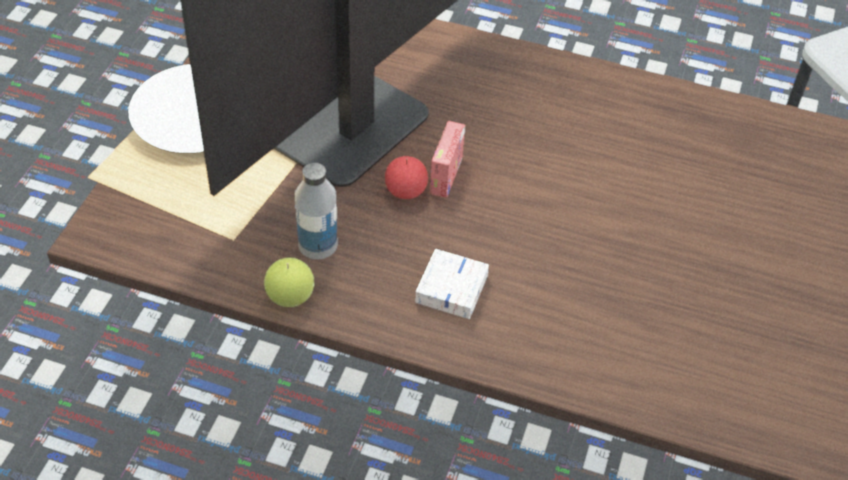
viewer distance to the bottle @ (316, 213):
1.59 meters.
viewer distance to the monitor @ (296, 76):
1.63 meters.
viewer distance to the box @ (447, 159):
1.70 meters.
